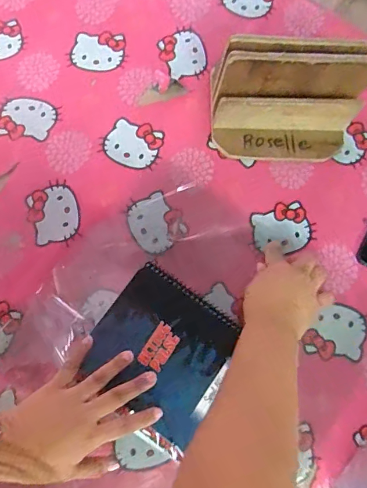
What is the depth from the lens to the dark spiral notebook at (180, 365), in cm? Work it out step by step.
Edge pixels: (223, 313), (137, 436)
Actual span parallel to the image plane ≈ 16.8 cm
Apparent span = √((223 - 137)² + (436 - 313)²) = 150 px
Focal length ≈ 420 px
Distance = focal length × actual span / apparent span = 420 × 16.8 / 150 = 47.0 cm
